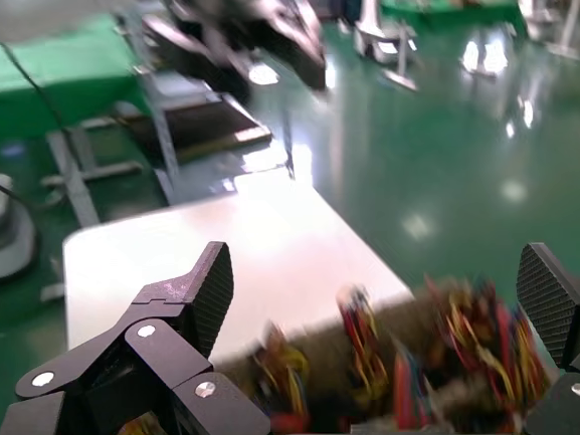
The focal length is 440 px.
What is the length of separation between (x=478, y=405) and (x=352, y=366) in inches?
4.62

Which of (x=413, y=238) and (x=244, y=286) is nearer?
(x=244, y=286)

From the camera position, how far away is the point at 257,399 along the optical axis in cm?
35.6

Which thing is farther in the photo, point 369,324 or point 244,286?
point 244,286

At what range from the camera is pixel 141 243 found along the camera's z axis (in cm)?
99.8

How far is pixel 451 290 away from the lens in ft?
1.415

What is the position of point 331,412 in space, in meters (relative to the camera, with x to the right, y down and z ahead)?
(0.040, 0.188, 0.415)

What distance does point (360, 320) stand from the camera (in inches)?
15.00

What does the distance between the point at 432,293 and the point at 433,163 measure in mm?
2149

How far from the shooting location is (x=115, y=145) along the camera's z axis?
293.0 cm

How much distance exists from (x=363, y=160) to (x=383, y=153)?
0.154m

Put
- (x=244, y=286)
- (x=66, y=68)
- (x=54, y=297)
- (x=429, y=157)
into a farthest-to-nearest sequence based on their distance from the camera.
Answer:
(x=429, y=157) → (x=54, y=297) → (x=66, y=68) → (x=244, y=286)

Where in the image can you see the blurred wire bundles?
[400,369]

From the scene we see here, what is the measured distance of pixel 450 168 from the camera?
2.365 m

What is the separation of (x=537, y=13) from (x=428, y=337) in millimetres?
5142

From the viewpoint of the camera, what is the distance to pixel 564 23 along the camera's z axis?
436.2 centimetres

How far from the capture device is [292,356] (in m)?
0.366

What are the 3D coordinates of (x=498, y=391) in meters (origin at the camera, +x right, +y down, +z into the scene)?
(0.174, 0.146, 0.343)
